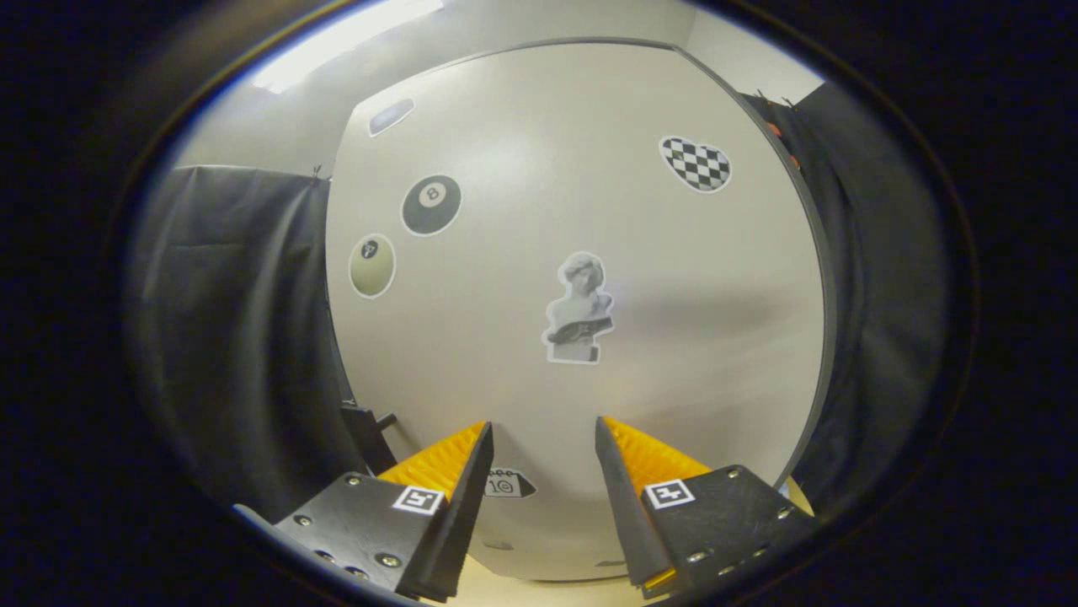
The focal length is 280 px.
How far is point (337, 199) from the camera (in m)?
0.138
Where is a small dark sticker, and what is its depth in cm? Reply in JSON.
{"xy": [508, 484], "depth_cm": 14.3}
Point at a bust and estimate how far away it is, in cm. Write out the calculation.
Location: (579, 310)
Edge pixels: (549, 304), (610, 312)
Span in the image = sqrt((610 - 549)^2 + (312 - 304)^2) = 62 px
Actual span: about 3.0 cm
Distance = focal length * actual span / span in the image = 280 * 3.0 / 62 = 13.5 cm
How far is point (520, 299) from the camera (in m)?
0.133
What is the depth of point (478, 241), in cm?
13.2
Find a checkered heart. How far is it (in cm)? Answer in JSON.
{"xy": [696, 163], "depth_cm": 11.8}
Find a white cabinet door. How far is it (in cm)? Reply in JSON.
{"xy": [674, 278], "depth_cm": 12.5}
